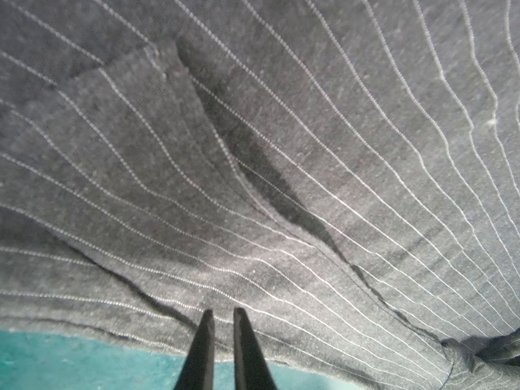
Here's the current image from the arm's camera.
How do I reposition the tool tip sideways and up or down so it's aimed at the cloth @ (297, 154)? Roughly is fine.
right 3 cm, up 6 cm

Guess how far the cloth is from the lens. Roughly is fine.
roughly 10 cm

